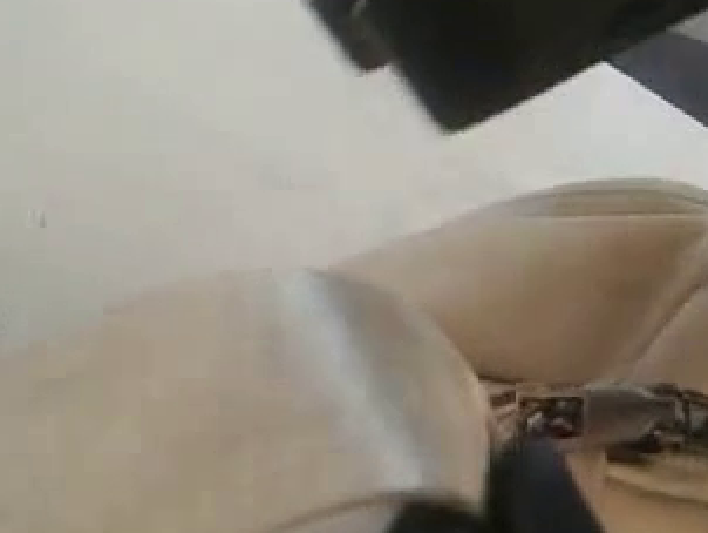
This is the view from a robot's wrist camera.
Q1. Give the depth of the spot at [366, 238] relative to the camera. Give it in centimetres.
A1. 46.0 centimetres

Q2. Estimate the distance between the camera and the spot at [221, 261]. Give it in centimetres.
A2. 42.3 centimetres

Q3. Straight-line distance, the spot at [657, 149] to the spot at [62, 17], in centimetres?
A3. 29.7 centimetres

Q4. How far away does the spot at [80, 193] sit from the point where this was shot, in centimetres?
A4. 41.7 centimetres

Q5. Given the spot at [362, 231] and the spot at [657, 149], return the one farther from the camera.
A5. the spot at [657, 149]

